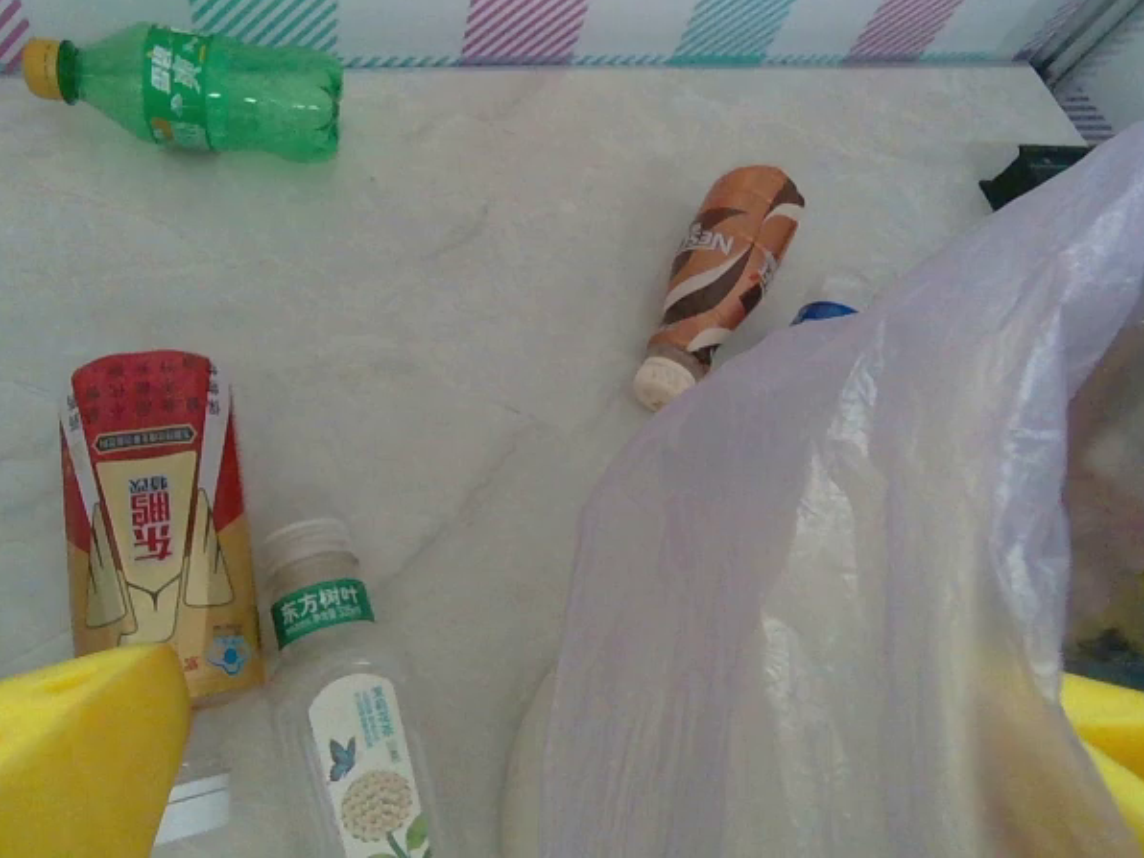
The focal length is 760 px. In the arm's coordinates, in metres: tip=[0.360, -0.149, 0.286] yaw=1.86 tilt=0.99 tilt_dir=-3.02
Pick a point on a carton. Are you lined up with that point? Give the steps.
Carton: at (148, 501)
Spot straight below the gripper: (388, 772)
Error right in the image ≈ -0.097 m
Error up in the image ≈ 0.091 m
Image right, in the arm's axes = (cos(yaw), sin(yaw)) = (cos(1.86), sin(1.86)) = (-0.285, 0.958)
Image up, in the arm's axes = (-sin(yaw), cos(yaw)) = (-0.958, -0.285)
Move = error right * image right + error up * image up = -0.097 * (-0.285, 0.958) + 0.091 * (-0.958, -0.285) = (-0.060, -0.119) m
Goal = tip + move = (0.360, -0.149) + (-0.060, -0.119) = (0.300, -0.268) m
Length of the move = sqrt((-0.060)^2 + (-0.119)^2) = 0.133 m
Lined up (within 0.02 m)? 0.133 >= 0.02, so no
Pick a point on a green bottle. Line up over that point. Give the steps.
Green bottle: at (208, 87)
Spot straight below the gripper: (388, 772)
Error right in the image ≈ -0.119 m
Error up in the image ≈ 0.321 m
Image right, in the arm's axes = (cos(yaw), sin(yaw)) = (cos(1.86), sin(1.86)) = (-0.285, 0.958)
Image up, in the arm's axes = (-sin(yaw), cos(yaw)) = (-0.958, -0.285)
Move = error right * image right + error up * image up = -0.119 * (-0.285, 0.958) + 0.321 * (-0.958, -0.285) = (-0.274, -0.205) m
Goal = tip + move = (0.360, -0.149) + (-0.274, -0.205) = (0.086, -0.354) m
Length of the move = sqrt((-0.274)^2 + (-0.205)^2) = 0.342 m
Lined up before moving (within 0.02 m)? 0.342 >= 0.02, so no
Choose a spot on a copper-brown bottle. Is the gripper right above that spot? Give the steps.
Copper-brown bottle: at (724, 273)
Spot straight below the gripper: (388, 772)
Error right in the image ≈ 0.168 m
Error up in the image ≈ 0.253 m
Image right, in the arm's axes = (cos(yaw), sin(yaw)) = (cos(1.86), sin(1.86)) = (-0.285, 0.958)
Image up, in the arm's axes = (-sin(yaw), cos(yaw)) = (-0.958, -0.285)
Move = error right * image right + error up * image up = 0.168 * (-0.285, 0.958) + 0.253 * (-0.958, -0.285) = (-0.290, 0.089) m
Goal = tip + move = (0.360, -0.149) + (-0.290, 0.089) = (0.070, -0.060) m
Length of the move = sqrt((-0.290)^2 + 0.089^2) = 0.303 m
Lined up (within 0.02 m)? 0.303 >= 0.02, so no
